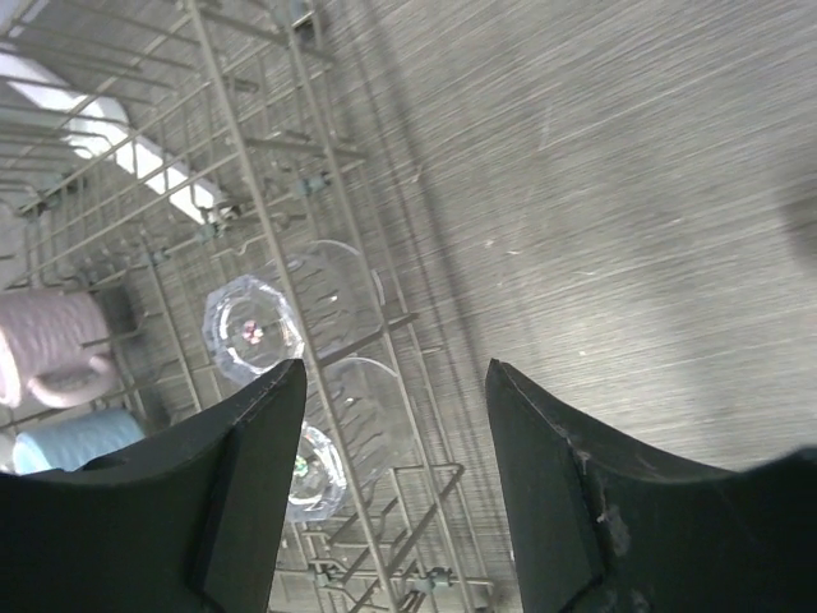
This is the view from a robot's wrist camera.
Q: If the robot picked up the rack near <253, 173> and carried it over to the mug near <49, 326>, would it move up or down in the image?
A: down
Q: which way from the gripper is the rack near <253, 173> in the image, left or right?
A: left
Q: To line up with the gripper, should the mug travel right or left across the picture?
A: right
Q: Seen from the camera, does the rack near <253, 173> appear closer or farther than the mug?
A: closer
